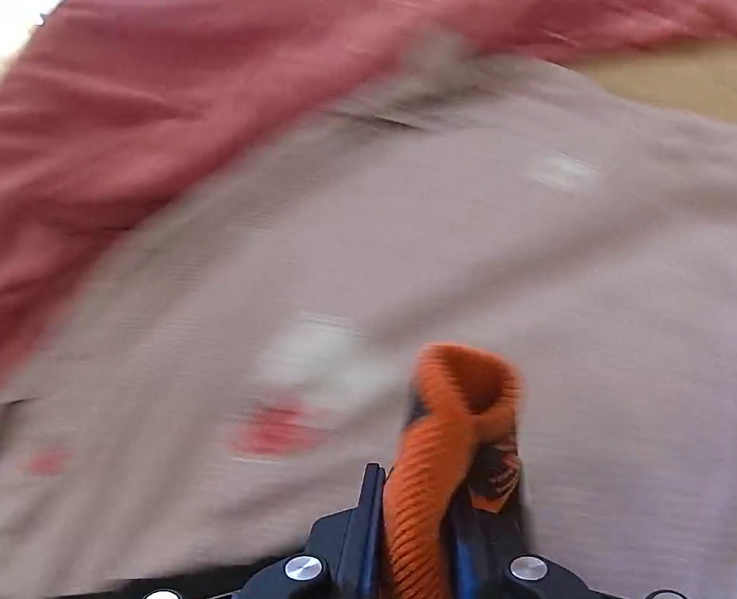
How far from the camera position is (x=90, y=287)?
45.7 centimetres

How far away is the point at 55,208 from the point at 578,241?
0.559 m

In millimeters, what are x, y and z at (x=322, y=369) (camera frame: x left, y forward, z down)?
(25, 247, 37)

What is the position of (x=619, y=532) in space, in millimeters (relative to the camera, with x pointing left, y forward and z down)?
(-88, 130, 80)

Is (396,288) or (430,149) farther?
(430,149)

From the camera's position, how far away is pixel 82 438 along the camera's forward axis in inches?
13.09

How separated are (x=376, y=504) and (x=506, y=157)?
0.963ft

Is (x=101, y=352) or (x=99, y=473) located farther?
(x=101, y=352)

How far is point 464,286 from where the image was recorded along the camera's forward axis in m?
0.237

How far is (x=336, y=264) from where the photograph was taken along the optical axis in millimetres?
316

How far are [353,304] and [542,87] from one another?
289 mm

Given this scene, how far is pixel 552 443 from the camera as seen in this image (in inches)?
6.53

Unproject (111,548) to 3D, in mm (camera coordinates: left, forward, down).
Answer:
(178, 241, 156)

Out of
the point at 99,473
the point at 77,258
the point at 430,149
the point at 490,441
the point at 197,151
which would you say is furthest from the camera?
the point at 77,258

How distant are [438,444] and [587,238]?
177 mm

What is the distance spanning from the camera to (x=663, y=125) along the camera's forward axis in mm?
272

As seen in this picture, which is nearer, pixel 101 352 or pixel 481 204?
pixel 481 204

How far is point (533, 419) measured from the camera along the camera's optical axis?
177 mm

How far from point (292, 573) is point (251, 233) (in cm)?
37.3

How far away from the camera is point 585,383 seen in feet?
0.579

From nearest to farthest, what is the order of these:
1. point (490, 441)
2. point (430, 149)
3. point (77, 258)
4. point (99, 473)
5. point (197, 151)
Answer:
point (490, 441)
point (99, 473)
point (430, 149)
point (197, 151)
point (77, 258)

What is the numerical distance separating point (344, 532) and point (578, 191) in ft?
0.802

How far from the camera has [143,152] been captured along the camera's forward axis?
46.2 cm
